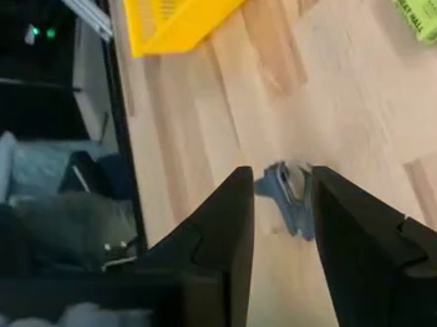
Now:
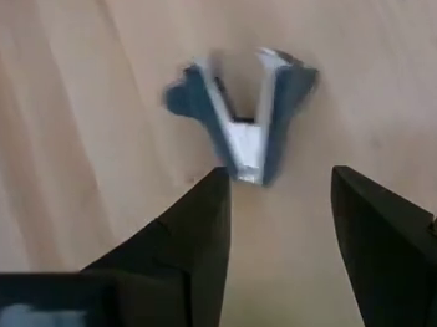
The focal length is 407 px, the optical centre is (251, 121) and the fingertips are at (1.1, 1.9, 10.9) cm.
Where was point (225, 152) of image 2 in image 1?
[288, 219]
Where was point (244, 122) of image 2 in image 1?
[299, 202]
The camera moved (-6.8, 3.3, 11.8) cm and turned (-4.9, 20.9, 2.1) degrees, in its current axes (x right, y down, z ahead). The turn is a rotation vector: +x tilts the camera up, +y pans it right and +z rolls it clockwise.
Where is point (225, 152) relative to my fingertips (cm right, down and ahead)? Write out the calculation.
In image 1: (288, 219)
Lens distortion: small
Corrected for the turn = (288, 219) rotated by (4.9, -20.9, -2.1) degrees = (140, 186)
Parallax in x = 140 - 225 = -85 px
Pixels from centre = 140 - 251 = -111 px
Depth = (focal length * move right - pixels from centre * move ahead) / parallax = (407 * (-6.8) - (-111) * 11.8) / (-85) = (-2767.6 - (-1309.8)) / (-85) = -1457.8 / (-85) = 17.2 cm
Right of the camera = (x - centre x) * depth / focal length = (225 - 251) * 17.2 / 407 = -1.1 cm
Down from the camera = (y - centre y) * depth / focal length = (152 - 121) * 17.2 / 407 = 1.3 cm
Offset = (right, down, depth) - fingertips = (-1.1, 1.3, 17.2) - (1.1, 1.9, 10.9) = (-2.2, -0.6, 6.3) cm
Is that point where the fingertips would close? no
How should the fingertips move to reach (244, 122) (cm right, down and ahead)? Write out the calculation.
In image 1: (299, 202)
Lens distortion: small
Corrected for the turn = (299, 202) rotated by (4.9, -20.9, -2.1) degrees = (151, 168)
Parallax in x = 151 - 244 = -93 px
Pixels from centre = 151 - 251 = -100 px
Depth = (focal length * move right - pixels from centre * move ahead) / parallax = (407 * (-6.8) - (-100) * 11.8) / (-93) = (-2767.6 - (-1180)) / (-93) = -1587.6 / (-93) = 17.1 cm
Right of the camera = (x - centre x) * depth / focal length = (244 - 251) * 17.1 / 407 = -0.3 cm
Down from the camera = (y - centre y) * depth / focal length = (122 - 121) * 17.1 / 407 = 0.0 cm
Offset = (right, down, depth) - fingertips = (-0.3, 0.0, 17.1) - (1.1, 1.9, 10.9) = (-1.4, -1.9, 6.2) cm
Is that point where the fingertips would close? no
